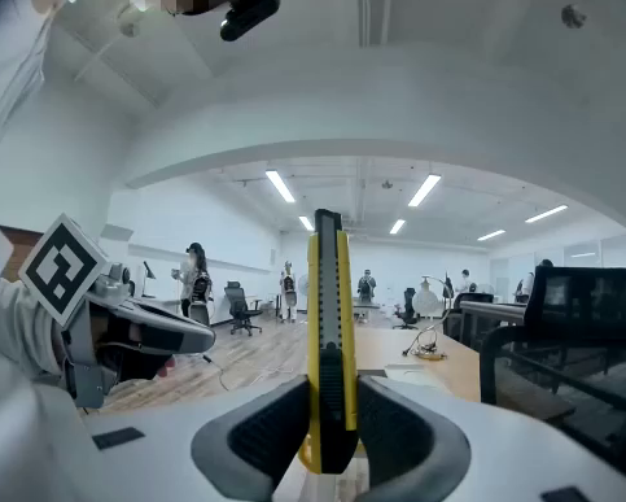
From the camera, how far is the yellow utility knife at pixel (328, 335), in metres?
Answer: The depth is 0.097 metres.
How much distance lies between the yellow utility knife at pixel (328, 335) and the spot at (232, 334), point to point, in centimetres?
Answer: About 406.1 centimetres, straight-line.
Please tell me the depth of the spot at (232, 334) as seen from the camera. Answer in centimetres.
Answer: 350.2 centimetres.
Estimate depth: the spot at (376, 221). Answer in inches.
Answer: I'd estimate 212.5 inches.
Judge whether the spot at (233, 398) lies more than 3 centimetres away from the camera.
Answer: yes
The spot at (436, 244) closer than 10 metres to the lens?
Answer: yes
